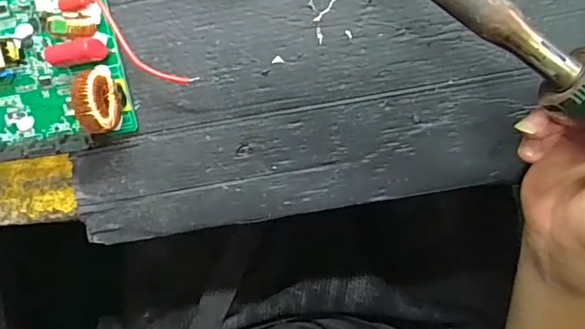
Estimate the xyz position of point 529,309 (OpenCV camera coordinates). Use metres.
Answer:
(0.158, 0.095, 0.332)

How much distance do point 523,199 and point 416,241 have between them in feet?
0.419

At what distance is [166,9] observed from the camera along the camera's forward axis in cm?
28.8

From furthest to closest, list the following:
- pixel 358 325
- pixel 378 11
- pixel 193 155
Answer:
pixel 358 325 → pixel 193 155 → pixel 378 11

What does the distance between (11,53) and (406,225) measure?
310mm

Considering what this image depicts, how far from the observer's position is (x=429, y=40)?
11.16 inches

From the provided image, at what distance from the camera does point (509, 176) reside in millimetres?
301

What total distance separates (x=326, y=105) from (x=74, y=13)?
0.518ft

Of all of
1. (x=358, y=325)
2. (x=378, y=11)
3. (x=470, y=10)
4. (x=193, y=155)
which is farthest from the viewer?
(x=358, y=325)

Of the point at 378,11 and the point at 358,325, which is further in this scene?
the point at 358,325

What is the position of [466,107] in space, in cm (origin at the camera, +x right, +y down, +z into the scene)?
(10.6, -3.5, 29.2)

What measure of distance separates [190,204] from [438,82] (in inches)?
6.80

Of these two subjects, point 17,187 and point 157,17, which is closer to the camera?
point 157,17

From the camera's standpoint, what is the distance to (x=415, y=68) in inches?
11.37

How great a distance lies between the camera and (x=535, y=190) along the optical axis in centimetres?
28.5

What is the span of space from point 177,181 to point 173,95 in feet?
0.179

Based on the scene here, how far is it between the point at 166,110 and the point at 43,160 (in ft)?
0.288

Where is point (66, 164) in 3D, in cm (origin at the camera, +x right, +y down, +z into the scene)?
(-14.4, -0.1, 31.9)

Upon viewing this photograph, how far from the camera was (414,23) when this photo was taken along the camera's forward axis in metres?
0.281

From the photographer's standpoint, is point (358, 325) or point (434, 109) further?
point (358, 325)

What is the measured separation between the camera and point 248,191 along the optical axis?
31.4cm

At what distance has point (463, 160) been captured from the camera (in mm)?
299

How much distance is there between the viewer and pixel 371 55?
28.7cm
